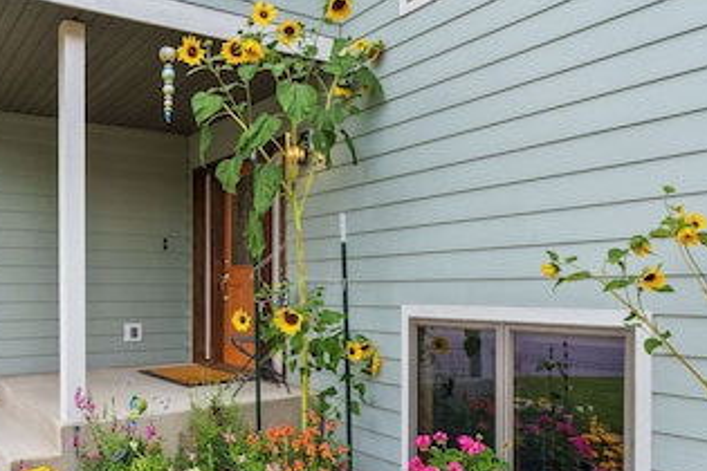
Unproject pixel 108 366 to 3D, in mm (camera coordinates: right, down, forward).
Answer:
(-2234, 1194, 5636)

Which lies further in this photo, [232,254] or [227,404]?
[232,254]

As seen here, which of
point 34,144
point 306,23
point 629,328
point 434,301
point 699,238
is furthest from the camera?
point 34,144

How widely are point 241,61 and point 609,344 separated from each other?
2329 mm

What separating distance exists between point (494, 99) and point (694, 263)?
4.03 ft

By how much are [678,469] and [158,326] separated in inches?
179

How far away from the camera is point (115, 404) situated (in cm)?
395

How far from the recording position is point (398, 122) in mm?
3944

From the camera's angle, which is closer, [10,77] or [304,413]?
[304,413]

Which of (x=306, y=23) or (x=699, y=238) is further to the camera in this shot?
(x=306, y=23)

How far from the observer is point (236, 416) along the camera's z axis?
12.4 feet

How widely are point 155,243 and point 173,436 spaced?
2688 millimetres

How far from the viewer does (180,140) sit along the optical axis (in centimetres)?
626

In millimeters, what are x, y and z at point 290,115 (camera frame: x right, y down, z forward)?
(-355, -629, 3551)

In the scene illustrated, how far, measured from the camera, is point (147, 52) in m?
4.21

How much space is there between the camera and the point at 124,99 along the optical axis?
5.15m

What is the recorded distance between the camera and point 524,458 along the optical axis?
325 centimetres

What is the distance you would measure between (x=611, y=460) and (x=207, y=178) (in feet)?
14.1

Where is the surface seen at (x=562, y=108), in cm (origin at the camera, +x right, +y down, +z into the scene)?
(88, -54, 311)

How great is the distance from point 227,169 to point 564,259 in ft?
5.95

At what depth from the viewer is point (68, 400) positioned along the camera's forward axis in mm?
3351

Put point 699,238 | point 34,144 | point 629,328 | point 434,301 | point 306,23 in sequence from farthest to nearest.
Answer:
point 34,144
point 306,23
point 434,301
point 629,328
point 699,238

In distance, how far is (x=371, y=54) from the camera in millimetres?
4078
